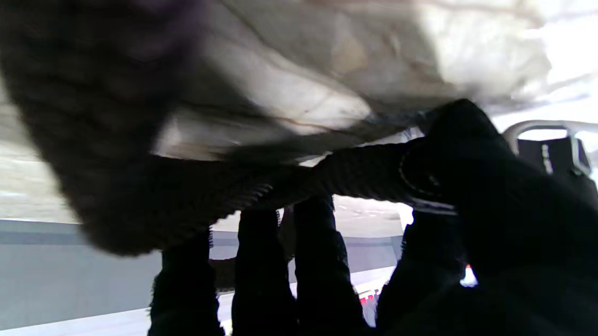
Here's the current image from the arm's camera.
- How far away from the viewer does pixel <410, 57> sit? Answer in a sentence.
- From the lens, pixel <410, 57> is about 70 millimeters away.
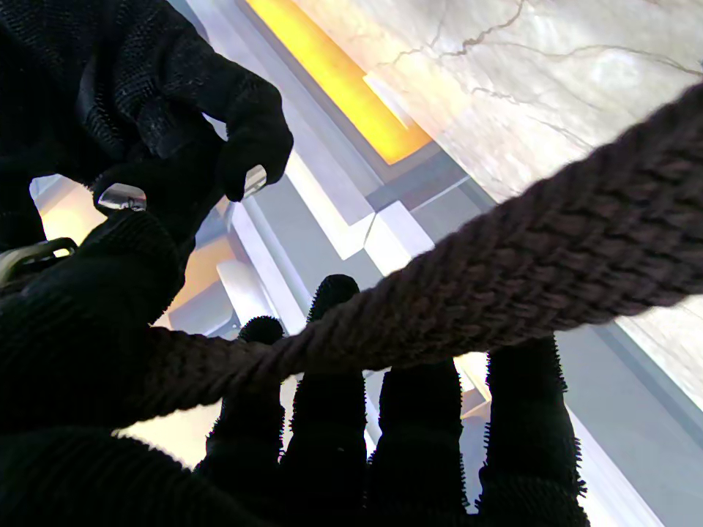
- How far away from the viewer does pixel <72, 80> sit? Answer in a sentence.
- From the lens, pixel <72, 80> is about 138 millimeters away.
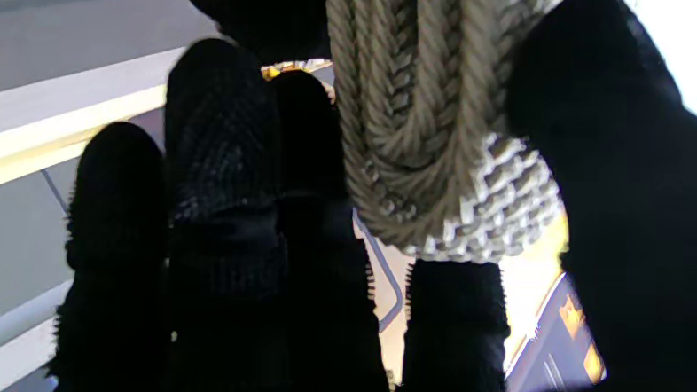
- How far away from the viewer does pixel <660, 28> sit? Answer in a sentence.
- From the lens, pixel <660, 28> is about 3350 millimeters away.
